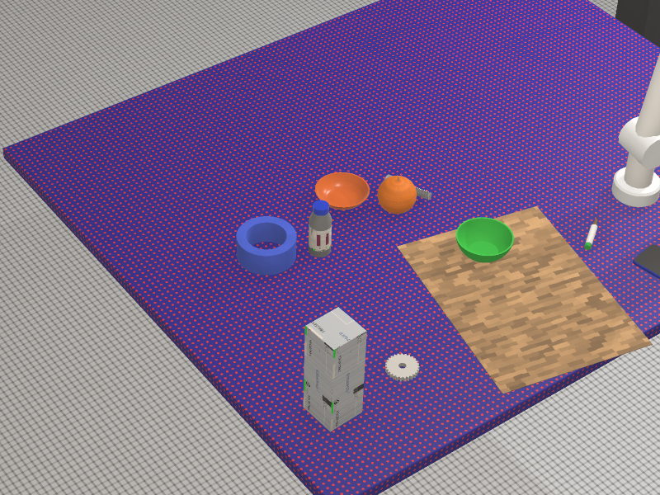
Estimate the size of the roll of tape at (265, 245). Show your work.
Actual span: about 10.8 cm
Edge pixels: (237, 245), (295, 245)
Span in the image = 295 - 237 = 58 px
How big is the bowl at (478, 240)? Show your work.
Actual span: about 10.7 cm
Edge pixels: (456, 240), (513, 240)
Span in the image = 513 - 456 = 57 px
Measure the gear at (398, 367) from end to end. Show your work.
Actual span: about 5.9 cm
Edge pixels: (385, 367), (419, 367)
Span in the image = 419 - 385 = 34 px
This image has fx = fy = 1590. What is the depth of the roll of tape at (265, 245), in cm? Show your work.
Distance from the camera = focal length * actual span / span in the image = 1590 * 10.8 / 58 = 296.1 cm
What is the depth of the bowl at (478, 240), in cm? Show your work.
Distance from the camera = focal length * actual span / span in the image = 1590 * 10.7 / 57 = 298.5 cm
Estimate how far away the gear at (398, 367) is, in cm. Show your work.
Distance from the camera = focal length * actual span / span in the image = 1590 * 5.9 / 34 = 275.9 cm
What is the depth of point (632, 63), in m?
3.49
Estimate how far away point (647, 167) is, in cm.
306.1
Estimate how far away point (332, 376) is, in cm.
258.1
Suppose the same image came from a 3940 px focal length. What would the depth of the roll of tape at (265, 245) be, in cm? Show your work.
Distance from the camera = focal length * actual span / span in the image = 3940 * 10.8 / 58 = 733.7 cm
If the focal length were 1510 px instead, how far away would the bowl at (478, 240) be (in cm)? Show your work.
Distance from the camera = focal length * actual span / span in the image = 1510 * 10.7 / 57 = 283.5 cm
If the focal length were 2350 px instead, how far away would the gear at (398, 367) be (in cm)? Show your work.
Distance from the camera = focal length * actual span / span in the image = 2350 * 5.9 / 34 = 407.8 cm
